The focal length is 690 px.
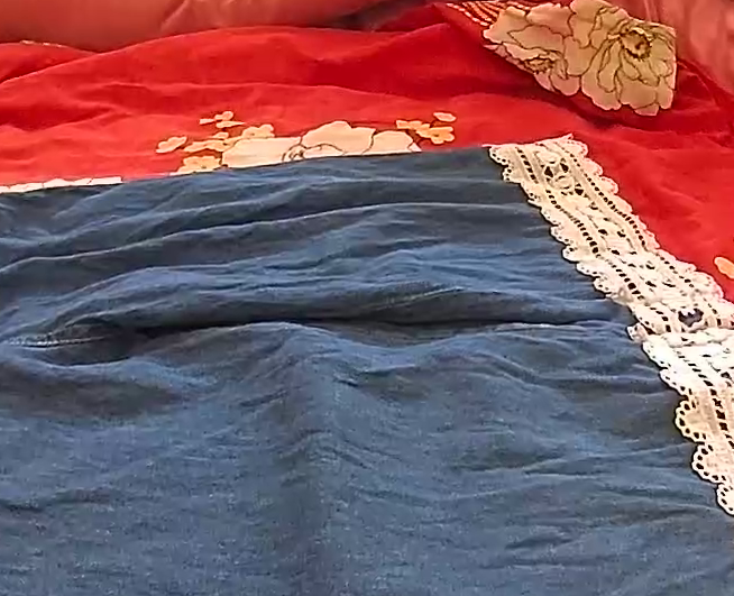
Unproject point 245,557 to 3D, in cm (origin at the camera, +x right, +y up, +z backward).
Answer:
(-3.2, -7.0, -17.4)

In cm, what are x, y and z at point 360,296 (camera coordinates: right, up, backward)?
(-0.2, 0.1, -27.9)

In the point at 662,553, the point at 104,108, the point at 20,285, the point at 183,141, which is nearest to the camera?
the point at 662,553

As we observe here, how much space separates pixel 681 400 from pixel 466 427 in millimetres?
89

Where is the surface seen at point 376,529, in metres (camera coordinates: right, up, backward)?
(0.004, -0.063, -0.182)

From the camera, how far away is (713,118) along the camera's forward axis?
521 millimetres

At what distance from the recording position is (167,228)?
1.169 feet

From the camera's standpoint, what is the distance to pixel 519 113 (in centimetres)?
53.1

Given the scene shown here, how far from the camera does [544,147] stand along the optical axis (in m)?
0.449

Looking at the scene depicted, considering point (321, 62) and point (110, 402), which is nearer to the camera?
point (110, 402)

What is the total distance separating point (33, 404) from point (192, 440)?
0.068 m

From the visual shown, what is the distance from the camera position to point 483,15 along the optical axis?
0.575 metres

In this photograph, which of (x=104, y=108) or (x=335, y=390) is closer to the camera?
(x=335, y=390)

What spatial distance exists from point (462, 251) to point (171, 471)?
198 millimetres

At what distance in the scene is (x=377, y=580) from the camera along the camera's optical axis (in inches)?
6.56

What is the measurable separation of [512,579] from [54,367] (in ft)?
0.579

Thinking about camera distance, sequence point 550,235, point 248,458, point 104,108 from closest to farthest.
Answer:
1. point 248,458
2. point 550,235
3. point 104,108

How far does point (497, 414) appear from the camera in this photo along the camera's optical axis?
9.04 inches

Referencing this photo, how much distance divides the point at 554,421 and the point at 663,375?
0.057 metres

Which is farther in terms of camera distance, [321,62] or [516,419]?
[321,62]

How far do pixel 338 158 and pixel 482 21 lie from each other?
0.248 metres

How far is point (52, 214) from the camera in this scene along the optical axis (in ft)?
1.237

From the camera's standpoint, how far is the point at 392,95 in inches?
22.54
